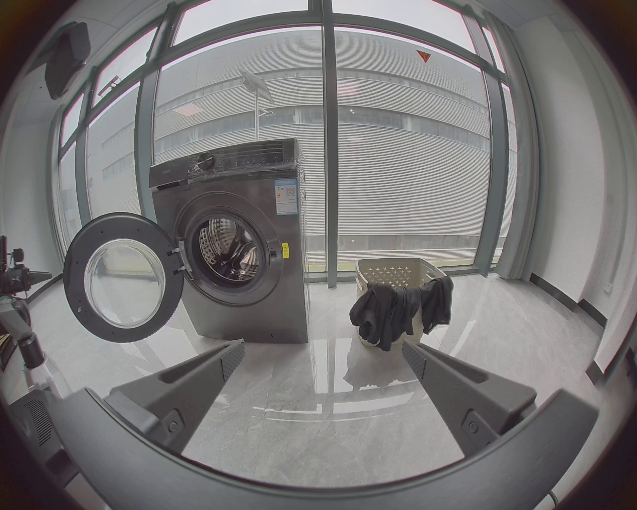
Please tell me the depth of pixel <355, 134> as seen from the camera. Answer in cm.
97.9
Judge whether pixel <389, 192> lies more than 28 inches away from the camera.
yes
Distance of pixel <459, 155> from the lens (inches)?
39.5
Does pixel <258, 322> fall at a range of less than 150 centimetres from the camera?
yes
